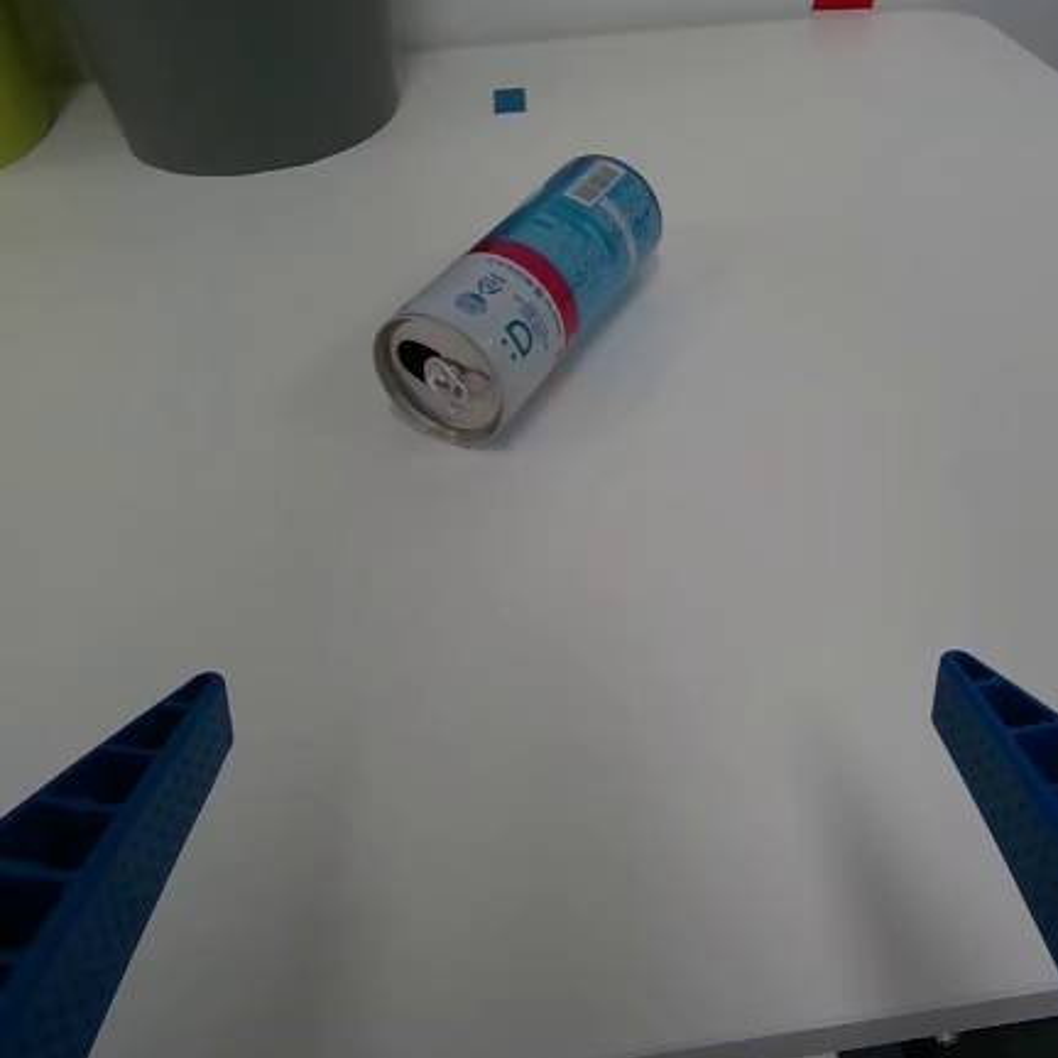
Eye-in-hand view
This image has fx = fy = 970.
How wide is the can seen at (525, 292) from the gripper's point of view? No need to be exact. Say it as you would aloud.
Five centimetres
